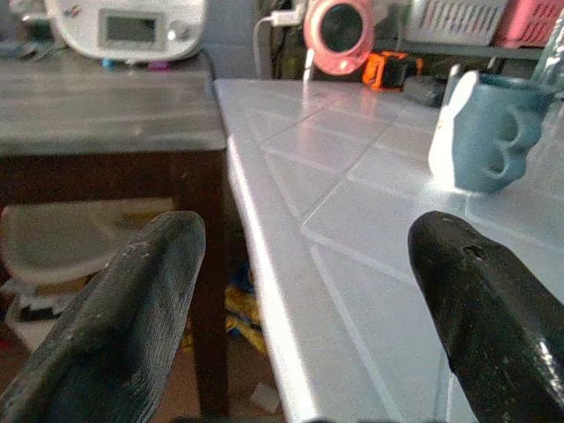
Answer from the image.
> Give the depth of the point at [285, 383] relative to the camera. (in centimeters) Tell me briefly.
It's roughly 16.2 cm from the lens.
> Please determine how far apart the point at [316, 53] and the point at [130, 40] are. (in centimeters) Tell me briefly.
Approximately 34.4 cm.
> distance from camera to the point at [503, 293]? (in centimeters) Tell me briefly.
It's roughly 6.4 cm from the lens.
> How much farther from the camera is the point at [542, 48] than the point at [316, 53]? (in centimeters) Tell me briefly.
Approximately 12.3 cm.
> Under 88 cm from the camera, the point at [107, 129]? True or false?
True
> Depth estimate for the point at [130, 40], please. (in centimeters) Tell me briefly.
The point at [130, 40] sits about 66.4 cm away.
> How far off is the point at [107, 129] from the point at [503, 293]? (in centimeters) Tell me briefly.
Looks like 42.5 cm.
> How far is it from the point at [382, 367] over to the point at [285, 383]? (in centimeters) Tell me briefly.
I'd say 4.4 cm.
